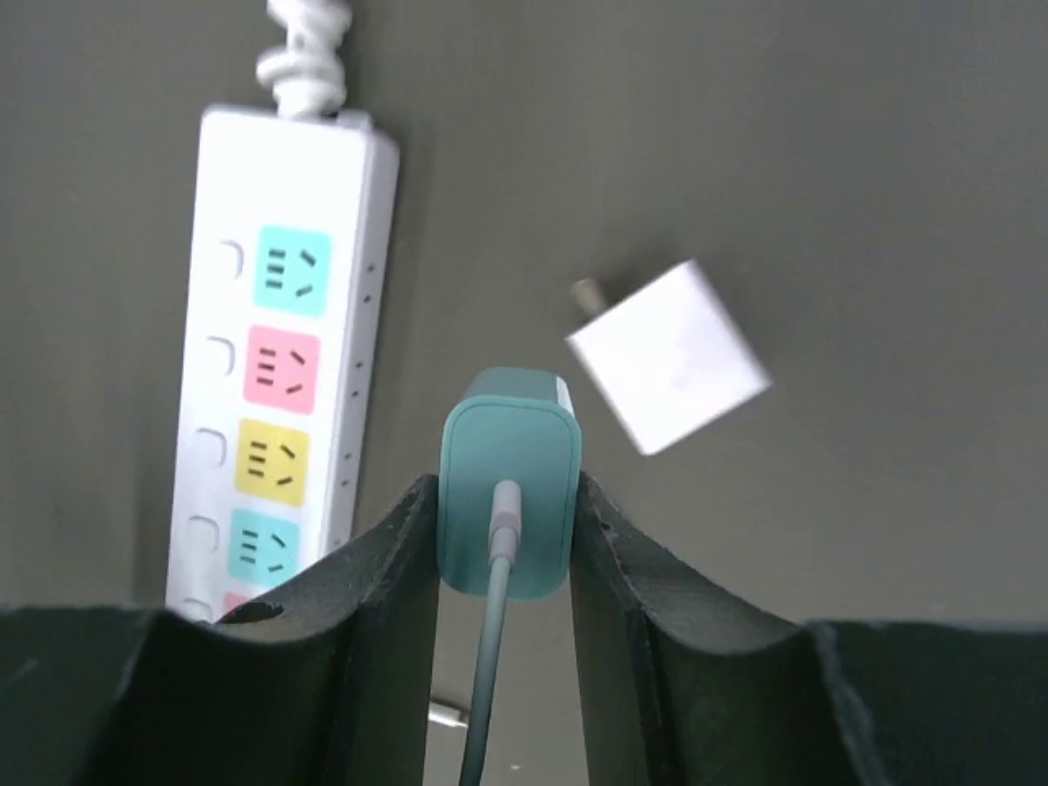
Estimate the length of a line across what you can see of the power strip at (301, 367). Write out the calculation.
Physical size: about 8.3 cm
Edges: (183, 358), (371, 373)
Apparent size = sqrt((371 - 183)^2 + (373 - 358)^2) = 189 px
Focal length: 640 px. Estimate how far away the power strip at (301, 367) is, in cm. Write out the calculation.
Depth = focal length * physical size / apparent size = 640 * 8.3 / 189 = 28.1 cm
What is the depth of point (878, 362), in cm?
25.5
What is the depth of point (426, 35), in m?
0.268
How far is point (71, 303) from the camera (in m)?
0.321
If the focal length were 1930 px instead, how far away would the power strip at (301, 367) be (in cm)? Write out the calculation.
Depth = focal length * physical size / apparent size = 1930 * 8.3 / 189 = 84.8 cm
